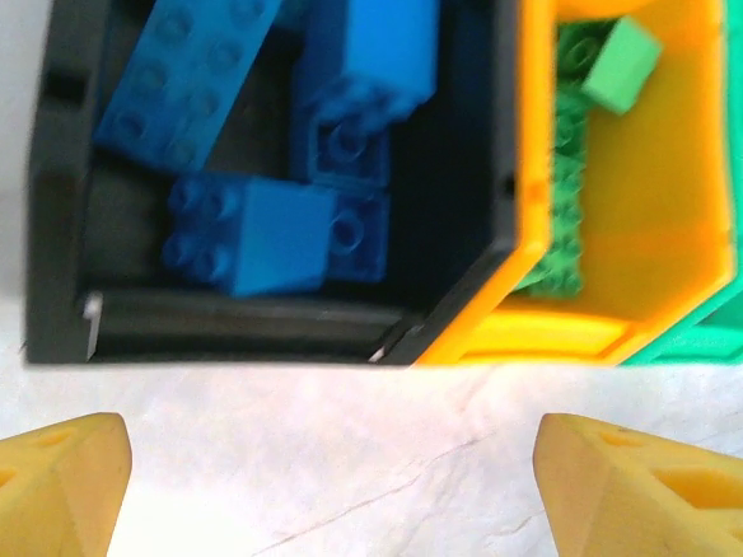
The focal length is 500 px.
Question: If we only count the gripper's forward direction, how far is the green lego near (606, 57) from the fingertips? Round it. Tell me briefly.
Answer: 6 in or so.

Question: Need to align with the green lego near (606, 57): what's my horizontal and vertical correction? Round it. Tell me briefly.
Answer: Approximately 5 in to the right and 2 in up.

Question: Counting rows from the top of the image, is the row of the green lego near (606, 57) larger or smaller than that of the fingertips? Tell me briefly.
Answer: The row number is smaller for the green lego near (606, 57).

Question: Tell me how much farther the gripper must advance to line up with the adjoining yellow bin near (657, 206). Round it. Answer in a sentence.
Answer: I'd say 5 in.

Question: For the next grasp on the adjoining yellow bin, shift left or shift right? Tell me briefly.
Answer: From what I can see, right.

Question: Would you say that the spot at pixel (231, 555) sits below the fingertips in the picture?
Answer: Yes.

